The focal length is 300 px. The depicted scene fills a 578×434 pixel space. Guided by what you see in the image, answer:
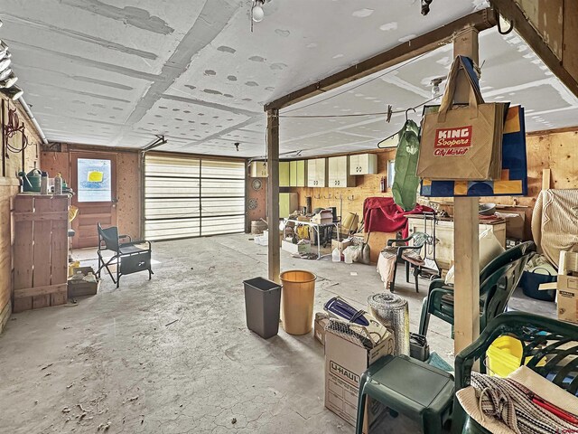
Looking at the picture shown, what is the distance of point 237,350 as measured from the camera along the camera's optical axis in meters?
2.57

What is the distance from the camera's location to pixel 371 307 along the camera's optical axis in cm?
206

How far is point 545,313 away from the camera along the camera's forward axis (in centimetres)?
332

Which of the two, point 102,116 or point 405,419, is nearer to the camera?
point 405,419

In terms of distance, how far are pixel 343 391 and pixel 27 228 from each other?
12.3ft

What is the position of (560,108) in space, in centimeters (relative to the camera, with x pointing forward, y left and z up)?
(341, -312, 125)

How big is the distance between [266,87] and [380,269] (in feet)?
9.73

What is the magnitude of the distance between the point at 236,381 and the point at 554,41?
10.6ft

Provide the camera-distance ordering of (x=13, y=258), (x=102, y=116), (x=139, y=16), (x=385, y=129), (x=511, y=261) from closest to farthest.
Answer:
(x=139, y=16)
(x=511, y=261)
(x=13, y=258)
(x=102, y=116)
(x=385, y=129)

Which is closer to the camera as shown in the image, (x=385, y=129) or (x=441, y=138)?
(x=441, y=138)

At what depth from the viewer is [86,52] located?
2.14 m

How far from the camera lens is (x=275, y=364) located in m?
2.36

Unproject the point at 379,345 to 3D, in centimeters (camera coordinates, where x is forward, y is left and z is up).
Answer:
(172, -53, -75)

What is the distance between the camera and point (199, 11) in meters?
1.63

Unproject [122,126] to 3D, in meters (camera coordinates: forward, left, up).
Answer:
(4.57, 2.57, 1.40)

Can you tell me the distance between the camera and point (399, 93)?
2.99 meters

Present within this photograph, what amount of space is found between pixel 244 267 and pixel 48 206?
2.86 meters

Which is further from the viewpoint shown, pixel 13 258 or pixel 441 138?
pixel 13 258

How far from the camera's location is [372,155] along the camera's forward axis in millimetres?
6883

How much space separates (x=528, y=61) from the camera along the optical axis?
223 cm

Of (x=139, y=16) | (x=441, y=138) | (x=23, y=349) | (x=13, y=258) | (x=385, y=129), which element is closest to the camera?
(x=441, y=138)

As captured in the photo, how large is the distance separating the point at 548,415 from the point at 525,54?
229cm

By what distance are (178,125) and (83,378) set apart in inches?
138
